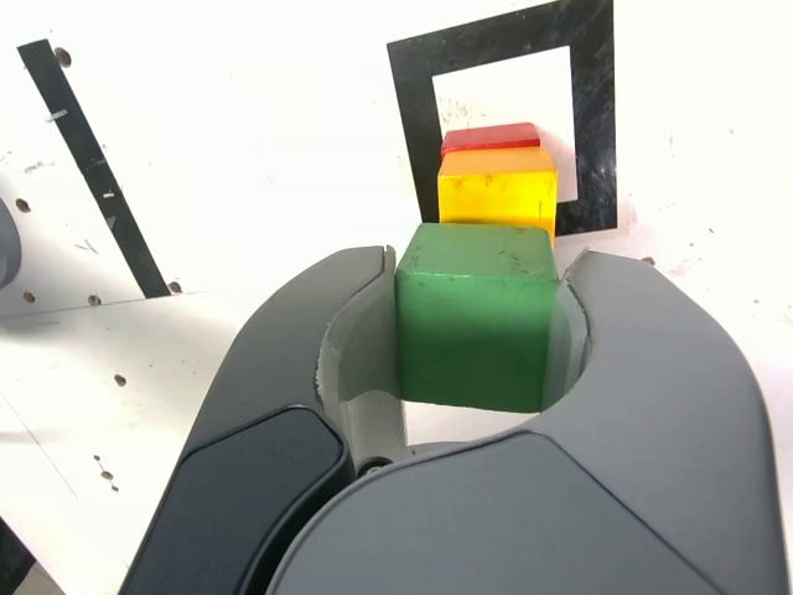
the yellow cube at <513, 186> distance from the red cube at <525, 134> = 5.6 centimeters
